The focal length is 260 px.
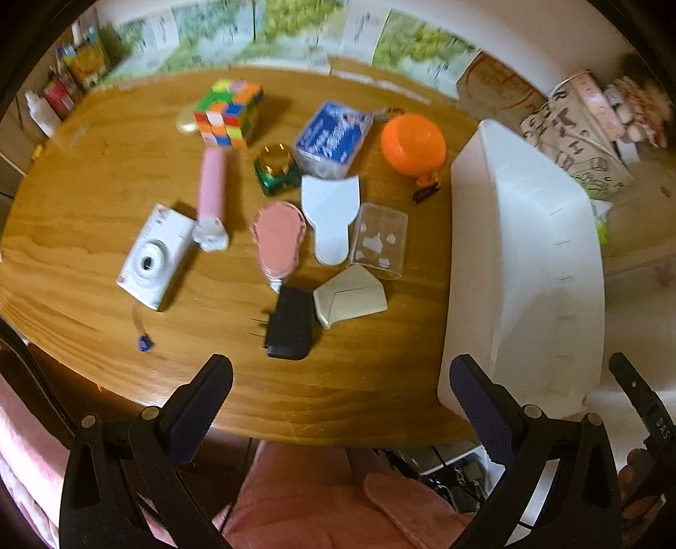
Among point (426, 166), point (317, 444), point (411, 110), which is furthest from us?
point (411, 110)

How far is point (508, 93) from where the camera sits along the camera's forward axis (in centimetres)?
30.5

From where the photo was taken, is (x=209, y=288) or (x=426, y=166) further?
(x=426, y=166)

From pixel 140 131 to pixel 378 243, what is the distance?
1.120ft

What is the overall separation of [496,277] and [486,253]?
27 mm

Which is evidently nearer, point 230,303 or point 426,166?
point 230,303

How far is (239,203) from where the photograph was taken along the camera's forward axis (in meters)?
0.23

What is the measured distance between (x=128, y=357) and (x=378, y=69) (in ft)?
1.68

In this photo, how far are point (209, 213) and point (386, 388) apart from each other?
0.23 m

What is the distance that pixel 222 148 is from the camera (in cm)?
21.8

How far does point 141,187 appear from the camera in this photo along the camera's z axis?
0.22 meters

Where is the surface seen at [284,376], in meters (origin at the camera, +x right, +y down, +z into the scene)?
(-0.048, 0.083, 0.218)

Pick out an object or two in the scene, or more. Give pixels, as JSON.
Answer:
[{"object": "patterned bag", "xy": [579, 131]}, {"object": "wooden table", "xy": [85, 198]}]

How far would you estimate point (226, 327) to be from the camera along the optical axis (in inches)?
8.46

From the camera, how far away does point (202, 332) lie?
210mm

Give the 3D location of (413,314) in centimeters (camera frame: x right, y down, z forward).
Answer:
(7.4, 3.1, 24.9)

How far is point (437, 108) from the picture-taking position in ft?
1.02

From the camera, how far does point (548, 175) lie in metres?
0.24
